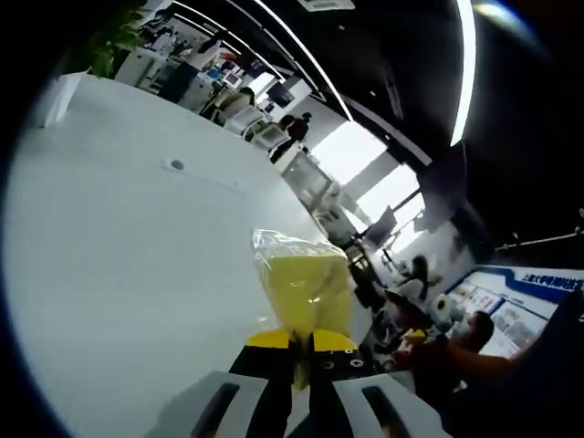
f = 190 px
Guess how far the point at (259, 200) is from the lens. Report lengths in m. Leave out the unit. 0.589
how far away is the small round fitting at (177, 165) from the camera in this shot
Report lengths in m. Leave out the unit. 0.360
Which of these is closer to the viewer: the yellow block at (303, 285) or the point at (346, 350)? point at (346, 350)
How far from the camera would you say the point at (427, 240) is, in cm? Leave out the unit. 284.7
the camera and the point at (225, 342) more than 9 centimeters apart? yes
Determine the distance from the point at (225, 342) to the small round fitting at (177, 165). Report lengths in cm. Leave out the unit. 38.5
